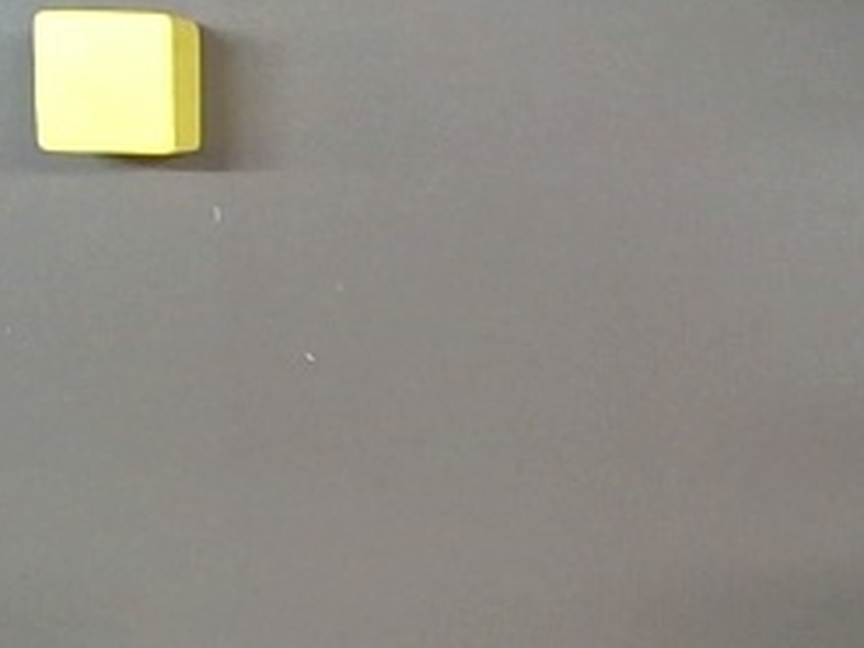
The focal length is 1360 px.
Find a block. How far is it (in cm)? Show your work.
Pixel: (113, 75)
Endpoints: (117, 12), (117, 152)
Apparent size = 152 - 12 = 140 px
True size ≈ 4.8 cm
Depth = focal length · true size / apparent size = 1360 · 4.8 / 140 = 46.6 cm
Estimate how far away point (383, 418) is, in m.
0.555
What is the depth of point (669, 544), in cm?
56.5
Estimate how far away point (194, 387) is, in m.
0.552
